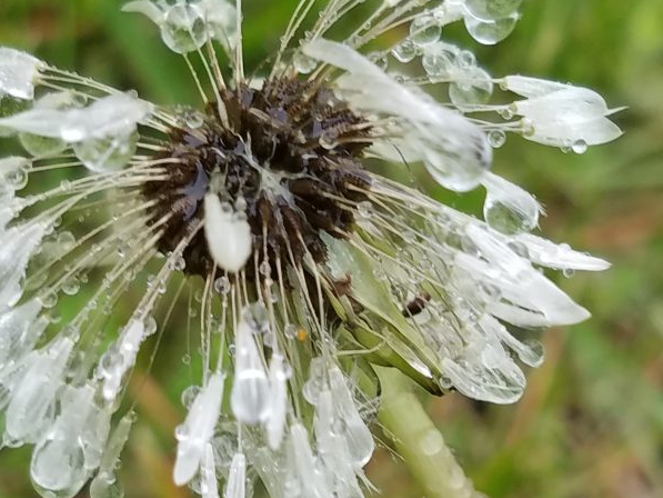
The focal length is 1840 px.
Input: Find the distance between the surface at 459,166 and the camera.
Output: 8.8cm
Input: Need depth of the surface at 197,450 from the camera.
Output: 9.7cm
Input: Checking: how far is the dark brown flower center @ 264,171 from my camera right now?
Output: 9.6cm
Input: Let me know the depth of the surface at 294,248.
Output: 9.6cm
